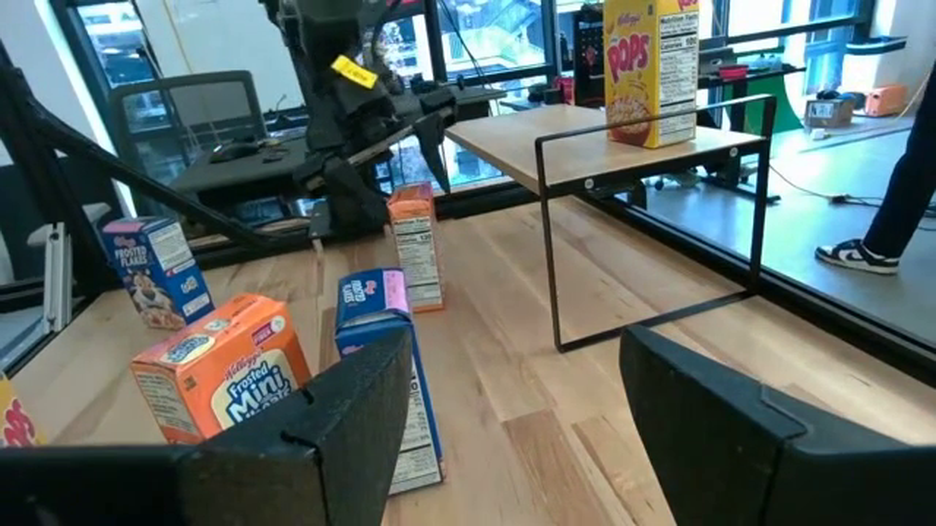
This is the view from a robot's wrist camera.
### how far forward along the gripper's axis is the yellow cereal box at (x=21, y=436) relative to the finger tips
0.126 m

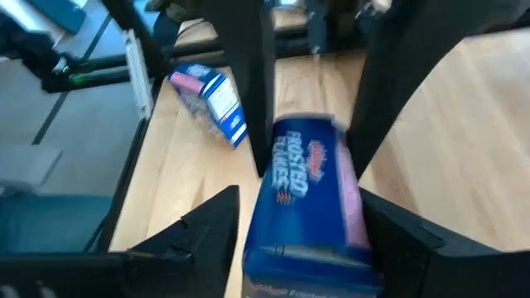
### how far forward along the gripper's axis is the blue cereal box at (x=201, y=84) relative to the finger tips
0.235 m

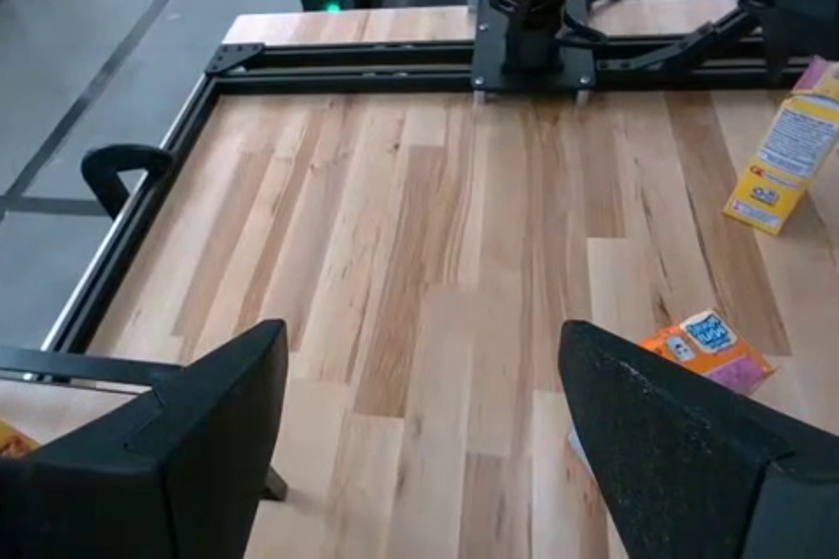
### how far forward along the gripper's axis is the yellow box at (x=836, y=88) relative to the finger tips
0.292 m

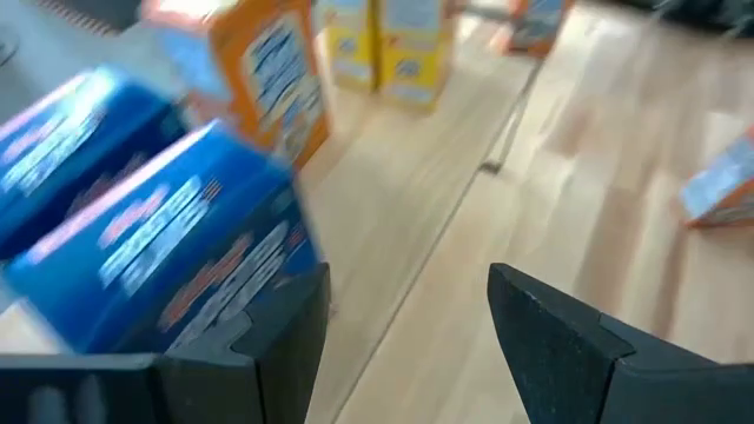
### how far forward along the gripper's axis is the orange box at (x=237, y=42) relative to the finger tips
0.097 m

